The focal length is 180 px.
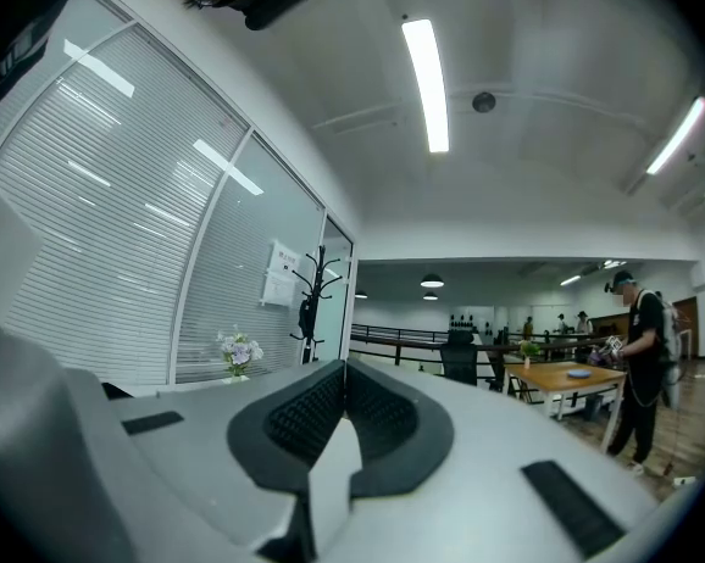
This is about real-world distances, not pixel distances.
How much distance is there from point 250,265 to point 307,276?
2.032 feet

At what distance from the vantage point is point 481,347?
194.8 centimetres

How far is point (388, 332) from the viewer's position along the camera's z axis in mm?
6410

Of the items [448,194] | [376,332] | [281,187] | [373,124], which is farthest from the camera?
[376,332]

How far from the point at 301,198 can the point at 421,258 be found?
1767 millimetres

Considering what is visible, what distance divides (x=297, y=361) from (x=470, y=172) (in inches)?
138.46

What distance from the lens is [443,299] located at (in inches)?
236.55

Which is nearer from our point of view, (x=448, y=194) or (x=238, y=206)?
(x=238, y=206)

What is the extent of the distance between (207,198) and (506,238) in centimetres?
315.4

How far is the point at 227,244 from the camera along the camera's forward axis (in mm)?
931

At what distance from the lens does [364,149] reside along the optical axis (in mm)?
2294

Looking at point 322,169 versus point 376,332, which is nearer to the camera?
point 322,169

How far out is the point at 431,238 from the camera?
2465 mm

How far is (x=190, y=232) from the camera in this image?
723mm

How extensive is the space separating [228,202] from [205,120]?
0.537m

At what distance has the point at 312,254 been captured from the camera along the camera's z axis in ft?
5.612

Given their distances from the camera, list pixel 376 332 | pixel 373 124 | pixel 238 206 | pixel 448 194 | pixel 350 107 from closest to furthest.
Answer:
pixel 238 206, pixel 350 107, pixel 373 124, pixel 448 194, pixel 376 332

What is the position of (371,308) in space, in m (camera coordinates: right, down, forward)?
(0.689, 1.002, 6.643)

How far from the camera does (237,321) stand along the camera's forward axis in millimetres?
1014

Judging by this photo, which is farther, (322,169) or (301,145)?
(322,169)

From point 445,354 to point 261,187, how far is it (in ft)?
7.657

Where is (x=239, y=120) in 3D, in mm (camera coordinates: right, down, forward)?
(-743, -1063, 829)

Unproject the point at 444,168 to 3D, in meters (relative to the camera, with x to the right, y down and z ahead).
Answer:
(1.475, -1.757, 2.435)
